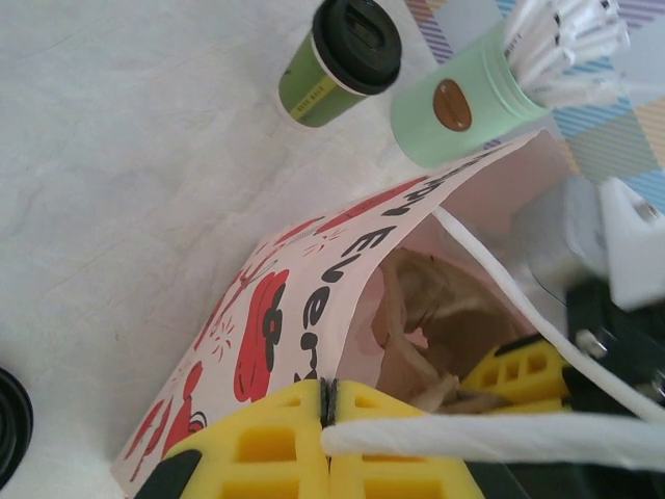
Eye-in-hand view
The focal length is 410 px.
Relative to my gripper, is the black lid @ 356,36 on the left or the right?
Right
Does pointing the jaws straight at the black lid @ 356,36 require an upward or a downward shift in the gripper camera image?
Up
If I'm looking through this camera, how far away is the black lid @ 356,36 (m)?
0.332 meters
